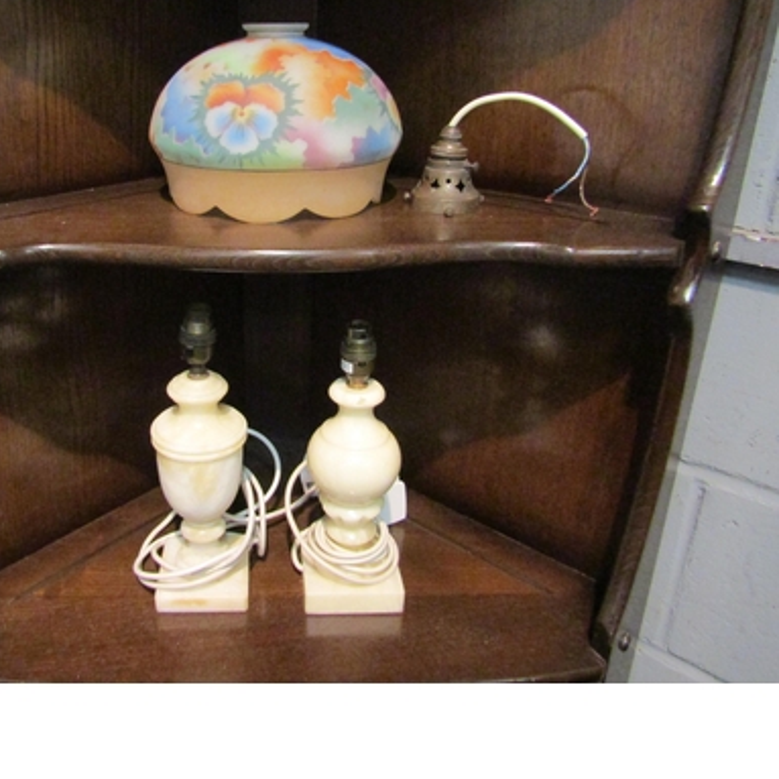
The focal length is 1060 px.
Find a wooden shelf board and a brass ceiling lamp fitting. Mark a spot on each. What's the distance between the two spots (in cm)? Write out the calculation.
Wooden shelf board: at (285, 241), depth: about 94.3 cm
Brass ceiling lamp fitting: at (446, 177), depth: about 103.2 cm
Difference in the image plane: about 17.1 cm
Depth difference = 103.2 - 94.3 = 8.9 cm
Straight-line distance = sqrt(difference in the image plane^2 + depth difference^2) = sqrt(17.1^2 + 8.9^2) = 19.3 cm
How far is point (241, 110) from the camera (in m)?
0.957
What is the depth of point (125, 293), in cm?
119.2
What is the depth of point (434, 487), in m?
1.275
